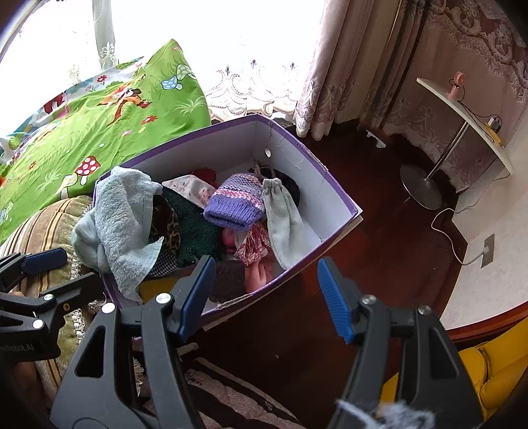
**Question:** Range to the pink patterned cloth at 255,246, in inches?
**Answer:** Approximately 10.2 in

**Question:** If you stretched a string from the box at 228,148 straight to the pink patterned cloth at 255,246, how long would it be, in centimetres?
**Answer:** Approximately 19.6 cm

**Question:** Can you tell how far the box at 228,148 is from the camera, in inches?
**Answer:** Approximately 14.2 in

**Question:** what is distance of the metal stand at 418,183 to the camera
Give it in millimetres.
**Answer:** Approximately 1139 mm

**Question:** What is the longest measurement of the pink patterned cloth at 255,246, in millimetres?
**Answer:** Approximately 52 mm

